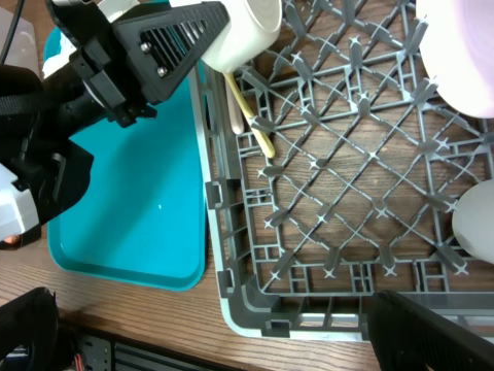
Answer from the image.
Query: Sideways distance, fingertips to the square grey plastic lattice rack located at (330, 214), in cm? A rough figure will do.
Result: right by 14 cm
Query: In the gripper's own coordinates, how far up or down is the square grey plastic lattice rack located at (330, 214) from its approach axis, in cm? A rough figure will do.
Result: down by 12 cm
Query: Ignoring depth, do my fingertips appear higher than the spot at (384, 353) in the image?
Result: yes
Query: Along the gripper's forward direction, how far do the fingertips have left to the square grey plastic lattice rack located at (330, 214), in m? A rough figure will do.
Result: 0.27 m
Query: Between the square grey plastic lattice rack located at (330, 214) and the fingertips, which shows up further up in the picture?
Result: the square grey plastic lattice rack located at (330, 214)
